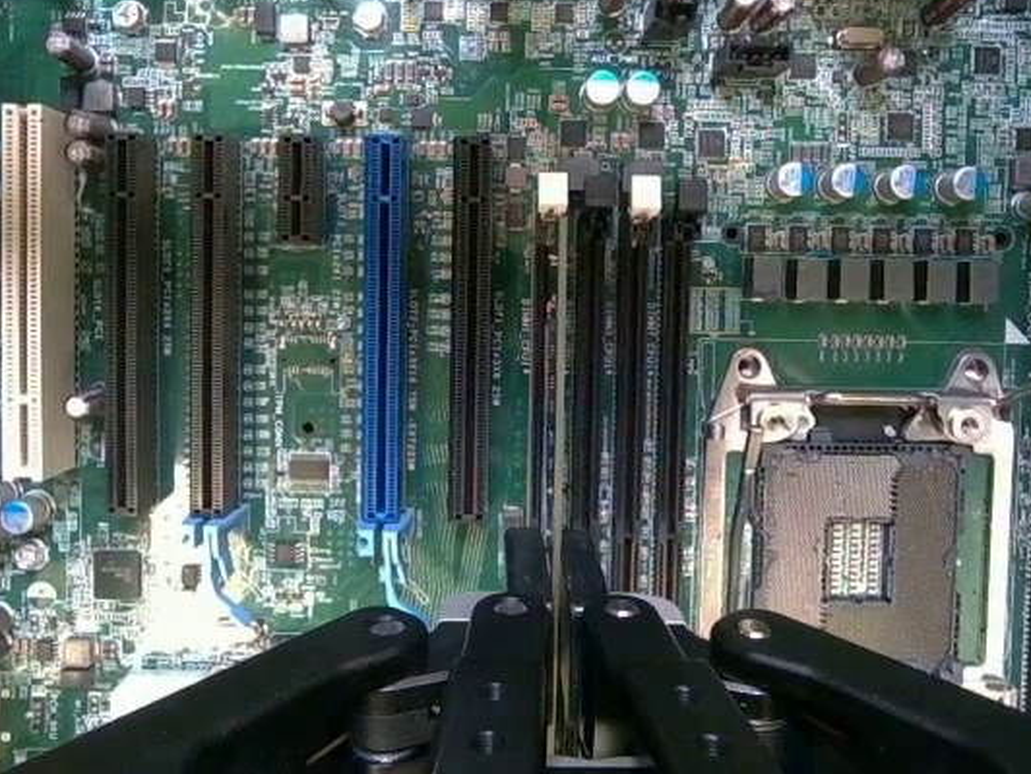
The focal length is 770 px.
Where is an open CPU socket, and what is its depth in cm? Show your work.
Location: (859, 524)
Opposite edges: (701, 515), (1009, 525)
Size in pixels = √((1009 − 701)² + (525 − 515)²) = 308 px
Actual size ≈ 7.7 cm
Depth = focal length × actual size ÷ size in pixels = 770 × 7.7 ÷ 308 = 19.2 cm
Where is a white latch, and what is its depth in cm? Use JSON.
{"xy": [549, 194], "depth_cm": 16.8}
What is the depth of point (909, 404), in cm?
18.3
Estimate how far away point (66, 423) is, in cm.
18.1
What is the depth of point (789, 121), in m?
0.184
